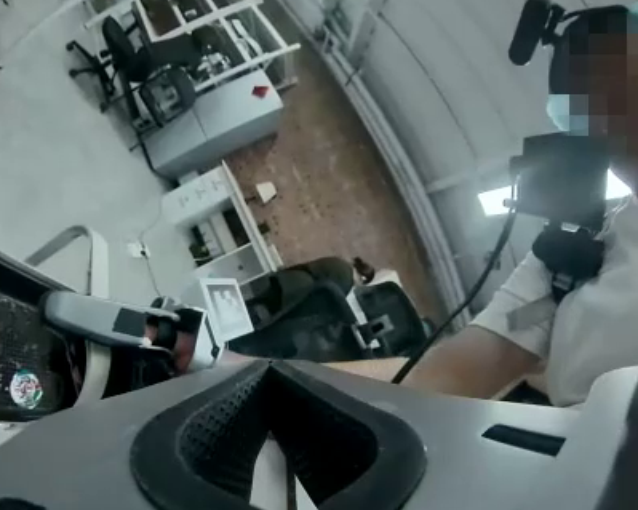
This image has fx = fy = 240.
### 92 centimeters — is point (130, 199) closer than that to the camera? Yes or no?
no

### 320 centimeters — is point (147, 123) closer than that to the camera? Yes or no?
yes

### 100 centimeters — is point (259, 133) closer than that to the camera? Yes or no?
no

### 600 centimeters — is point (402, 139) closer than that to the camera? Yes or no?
yes

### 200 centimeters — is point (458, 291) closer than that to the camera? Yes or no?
no

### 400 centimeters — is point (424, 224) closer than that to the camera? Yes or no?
yes

